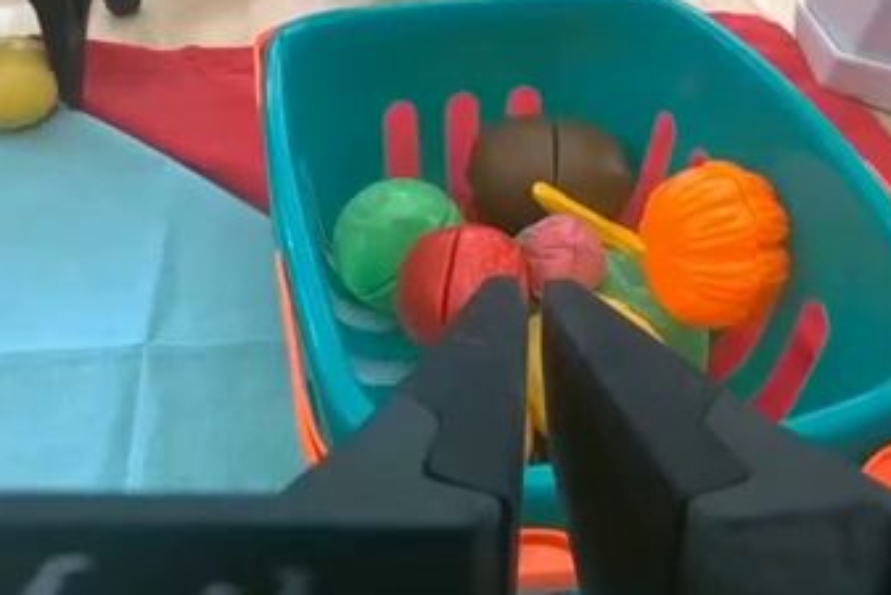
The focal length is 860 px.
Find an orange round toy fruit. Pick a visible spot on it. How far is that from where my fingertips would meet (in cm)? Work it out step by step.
Where the fingertips would meet: at (543, 329), depth ≈ 10.9 cm
Orange round toy fruit: at (715, 223), depth ≈ 25.9 cm
Ahead = object depth − fingertip depth = 25.9 − 10.9 = 15.0 cm
Right of the fingertips ≈ 6.7 cm
Down from the fingertips ≈ -0.6 cm
Total distance = √(ahead² + right² + down²) = √(15.0² + 6.7² + (-0.6)²) = 16.4 cm
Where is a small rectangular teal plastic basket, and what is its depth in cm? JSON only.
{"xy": [633, 67], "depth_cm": 34.8}
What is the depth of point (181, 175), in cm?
38.9
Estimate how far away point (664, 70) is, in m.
0.334
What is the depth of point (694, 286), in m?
0.264
